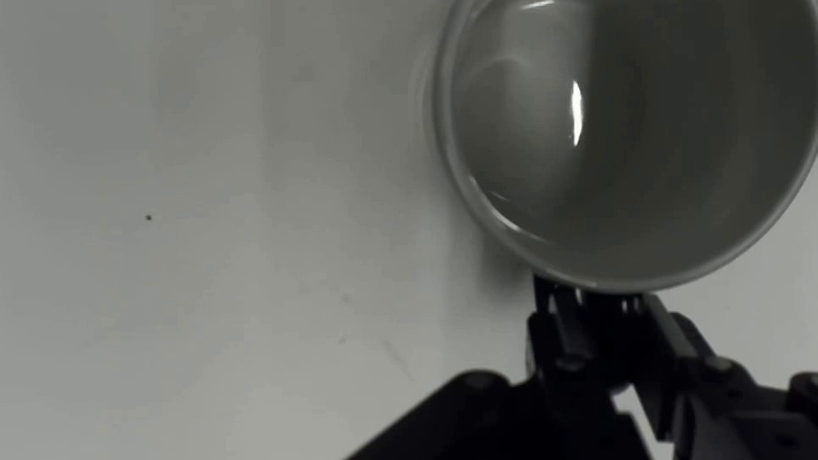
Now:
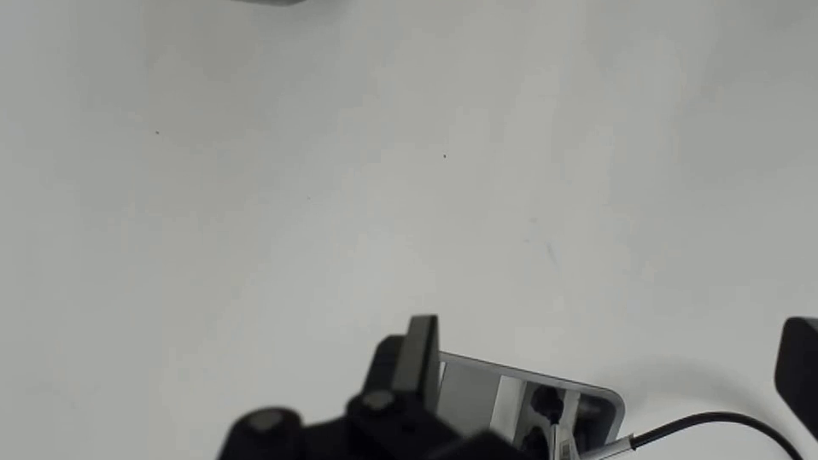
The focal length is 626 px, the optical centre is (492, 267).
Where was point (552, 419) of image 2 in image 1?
out of view
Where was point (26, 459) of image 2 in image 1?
out of view
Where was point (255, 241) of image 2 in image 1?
out of view
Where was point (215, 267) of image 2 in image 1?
out of view
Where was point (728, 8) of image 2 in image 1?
out of view
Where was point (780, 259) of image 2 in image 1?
[772, 282]
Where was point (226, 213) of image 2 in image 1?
out of view
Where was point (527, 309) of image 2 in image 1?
hidden
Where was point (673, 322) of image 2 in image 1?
hidden
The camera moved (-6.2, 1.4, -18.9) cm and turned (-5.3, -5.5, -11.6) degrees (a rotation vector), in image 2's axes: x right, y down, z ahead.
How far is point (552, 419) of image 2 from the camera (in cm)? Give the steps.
Same point in image 1: out of view, so can't triangulate
Depth by eye: about 47.4 cm
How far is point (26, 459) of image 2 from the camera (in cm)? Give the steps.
Same point in image 1: out of view, so can't triangulate
Depth by eye: about 50.8 cm
